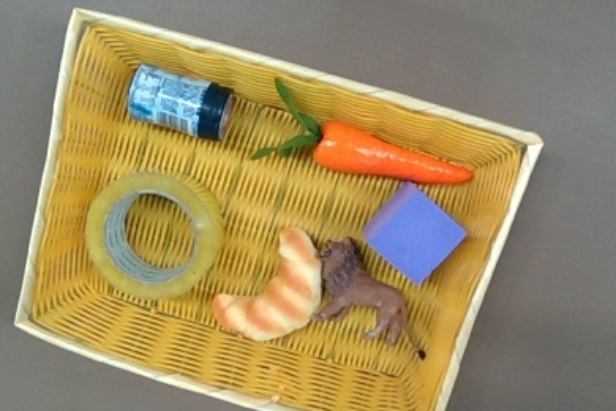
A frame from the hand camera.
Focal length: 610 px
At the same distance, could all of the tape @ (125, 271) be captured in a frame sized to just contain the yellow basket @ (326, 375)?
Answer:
Yes.
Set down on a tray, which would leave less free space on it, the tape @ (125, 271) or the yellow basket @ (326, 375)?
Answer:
The yellow basket.
